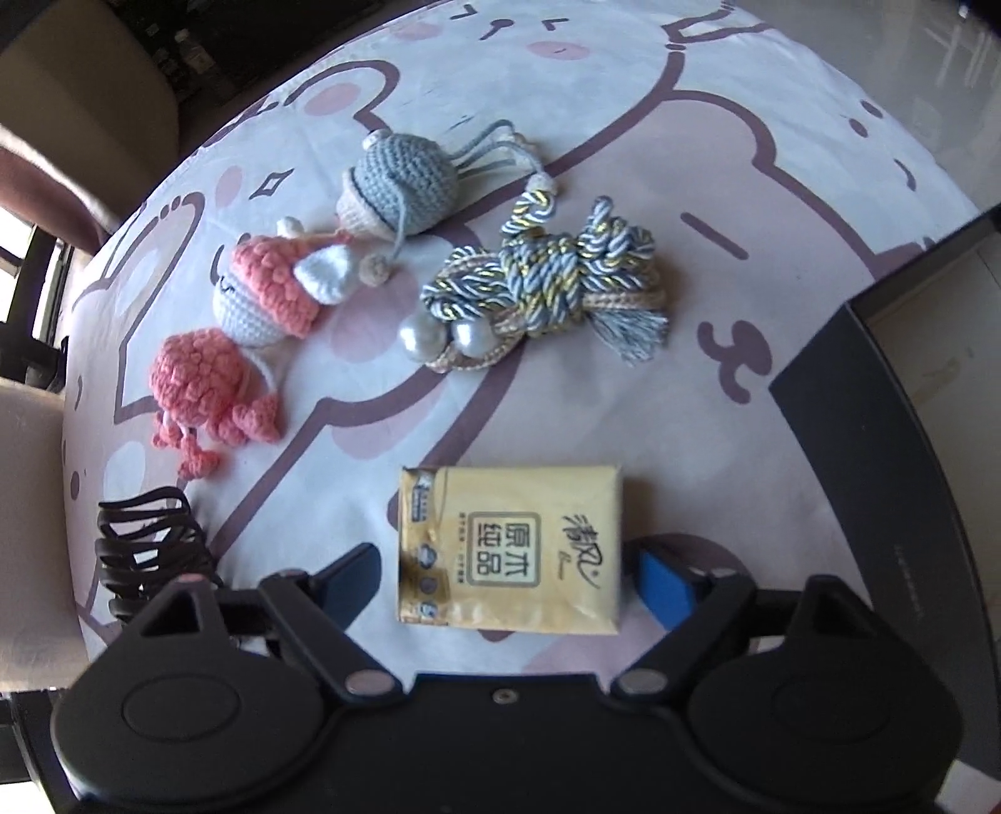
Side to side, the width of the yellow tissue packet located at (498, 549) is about 6.9 cm.
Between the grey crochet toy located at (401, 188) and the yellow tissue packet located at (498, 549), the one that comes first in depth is the yellow tissue packet.
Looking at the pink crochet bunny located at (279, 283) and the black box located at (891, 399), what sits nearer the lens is the black box.
